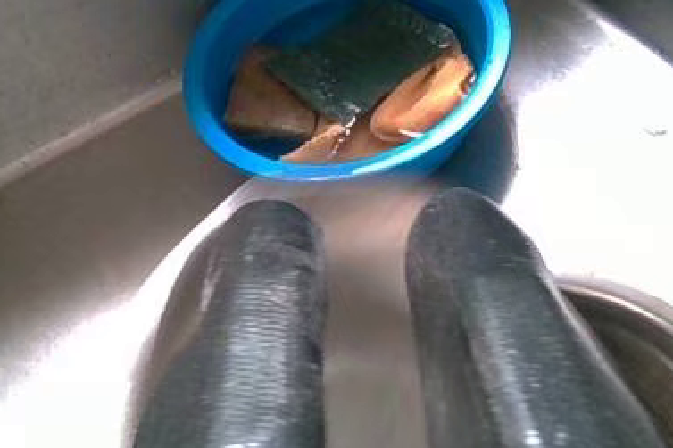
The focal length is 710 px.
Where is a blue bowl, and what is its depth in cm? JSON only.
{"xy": [288, 0], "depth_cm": 38.0}
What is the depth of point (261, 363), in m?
0.061
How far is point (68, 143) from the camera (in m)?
0.398
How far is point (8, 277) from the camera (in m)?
0.355
